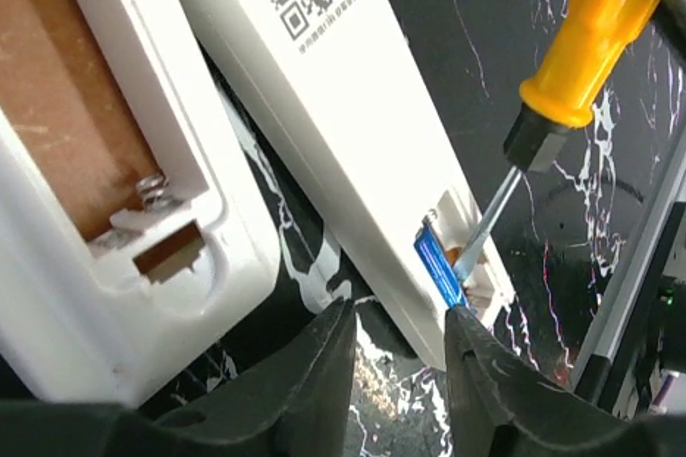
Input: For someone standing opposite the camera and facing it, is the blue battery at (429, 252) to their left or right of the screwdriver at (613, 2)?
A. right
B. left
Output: A
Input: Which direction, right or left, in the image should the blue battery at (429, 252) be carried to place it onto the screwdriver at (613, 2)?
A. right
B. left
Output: A
